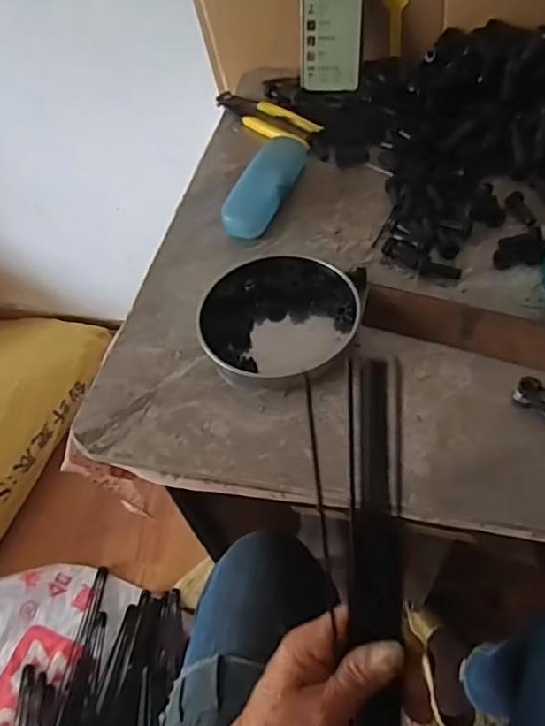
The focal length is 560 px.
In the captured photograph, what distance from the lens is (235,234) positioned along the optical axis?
0.573 meters

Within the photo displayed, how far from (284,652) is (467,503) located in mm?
164

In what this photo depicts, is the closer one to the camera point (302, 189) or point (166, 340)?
point (166, 340)

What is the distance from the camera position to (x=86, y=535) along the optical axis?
1.248m

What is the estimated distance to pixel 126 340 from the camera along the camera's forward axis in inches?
20.80

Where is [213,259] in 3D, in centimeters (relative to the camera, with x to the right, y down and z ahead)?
(-6.1, -10.8, 58.5)

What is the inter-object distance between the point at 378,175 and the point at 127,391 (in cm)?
36.0

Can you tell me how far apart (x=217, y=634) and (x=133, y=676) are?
2.053 ft

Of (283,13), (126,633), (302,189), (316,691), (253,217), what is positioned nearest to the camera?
(316,691)

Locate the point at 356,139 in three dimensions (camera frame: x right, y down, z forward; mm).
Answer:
(99, -264, 656)

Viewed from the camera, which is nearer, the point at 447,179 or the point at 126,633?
the point at 447,179

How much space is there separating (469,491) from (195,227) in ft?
1.277

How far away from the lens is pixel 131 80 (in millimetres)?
1494

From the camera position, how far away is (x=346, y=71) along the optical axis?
0.712 m

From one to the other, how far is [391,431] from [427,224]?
35.2cm

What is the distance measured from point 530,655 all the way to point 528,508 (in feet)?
0.979

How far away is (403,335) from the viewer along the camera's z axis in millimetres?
491

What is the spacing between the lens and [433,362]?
0.471 meters

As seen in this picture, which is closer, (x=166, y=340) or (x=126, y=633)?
(x=166, y=340)

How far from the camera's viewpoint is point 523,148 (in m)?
0.591

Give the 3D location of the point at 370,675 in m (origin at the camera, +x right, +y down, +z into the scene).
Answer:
(0.056, 0.177, 0.317)

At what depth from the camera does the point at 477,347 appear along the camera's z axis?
47.1cm

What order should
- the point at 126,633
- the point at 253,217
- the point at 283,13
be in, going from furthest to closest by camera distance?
the point at 126,633
the point at 283,13
the point at 253,217
